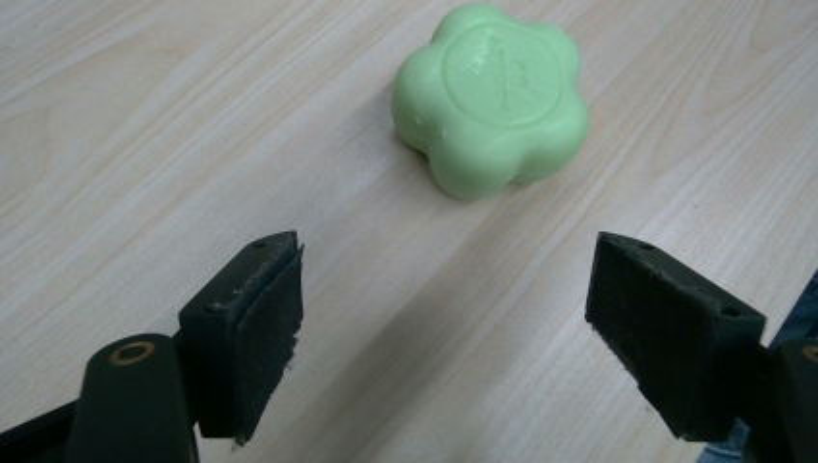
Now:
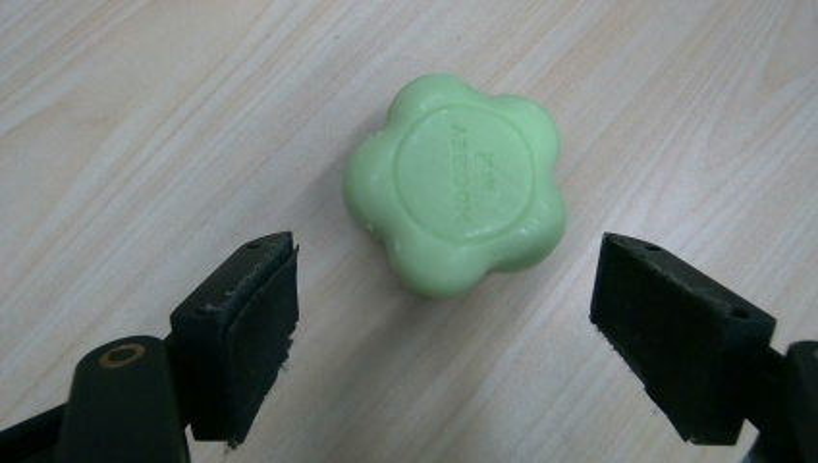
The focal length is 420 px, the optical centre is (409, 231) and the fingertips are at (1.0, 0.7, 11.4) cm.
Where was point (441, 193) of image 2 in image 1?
[484, 89]
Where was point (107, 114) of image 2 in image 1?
[179, 46]
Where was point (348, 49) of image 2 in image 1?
[392, 4]
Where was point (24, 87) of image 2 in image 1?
[108, 22]
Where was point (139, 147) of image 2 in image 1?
[206, 74]
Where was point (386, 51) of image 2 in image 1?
[425, 7]
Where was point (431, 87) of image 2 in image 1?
[473, 10]
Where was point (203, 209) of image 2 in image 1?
[260, 126]
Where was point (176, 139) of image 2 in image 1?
[239, 69]
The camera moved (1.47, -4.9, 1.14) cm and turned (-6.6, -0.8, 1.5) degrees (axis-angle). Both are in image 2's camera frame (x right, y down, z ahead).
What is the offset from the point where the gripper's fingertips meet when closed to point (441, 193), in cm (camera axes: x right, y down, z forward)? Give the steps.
Same point in image 1: (484, 89)
Lens distortion: small
With the camera's turn undone = (484, 89) rotated by (6.6, 0.8, -1.5) degrees = (489, 30)
Disparity in y = 30 − 193 = -163 px
Pixels from centre = 30 − 231 = -201 px
Depth = (focal length × move down − pixels from centre × move ahead) / disparity = (420 × (-4.9) − (-201) × 1.14) / (-163) = (-2058 − (-229.14)) / (-163) = -1828.86 / (-163) = 11.2 cm
Right of the camera = (x − centre x) × depth / focal length = (441 − 409) × 11.2 / 420 = 0.9 cm
Down from the camera = (y − centre y) × depth / focal length = (193 − 231) × 11.2 / 420 = -1.0 cm
From the fingertips = (right, down, depth) − fingertips = (0.9, -1.0, 11.2) − (1.0, 0.7, 11.4) = (-0.1, -1.7, -0.2) cm
Would the fingertips close on that exact spot? maybe
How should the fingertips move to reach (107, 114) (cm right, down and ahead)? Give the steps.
Same point in image 1: (179, 46)
Lens distortion: small
With the camera's turn undone = (179, 46) rotated by (6.6, 0.8, -1.5) degrees = (168, -7)
Disparity in y = -7 − 114 = -121 px
Pixels from centre = -7 − 231 = -238 px
Depth = (focal length × move down − pixels from centre × move ahead) / disparity = (420 × (-4.9) − (-238) × 1.14) / (-121) = (-2058 − (-271.32)) / (-121) = -1786.68 / (-121) = 14.8 cm
Right of the camera ≈ -10.8 cm
Down from the camera ≈ -4.2 cm
From the fingertips = (right, down, depth) − fingertips = (-10.8, -4.2, 14.8) − (1.0, 0.7, 11.4) = (-11.8, -4.9, 3.4) cm
Would the fingertips close on that exact spot? no
